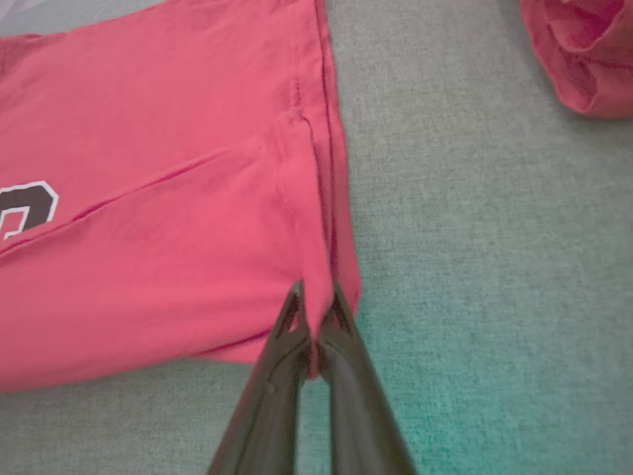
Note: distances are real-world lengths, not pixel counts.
The estimated distance from point x=90, y=273 to point x=514, y=24 is 23.3 centimeters.
Of point x=343, y=90 and point x=402, y=386, the one sitting further away is point x=343, y=90.
For point x=514, y=24 versus point x=90, y=273, closer to the camera is point x=90, y=273.
In this image, the depth of point x=139, y=367 is roughly 12.4 centimeters.
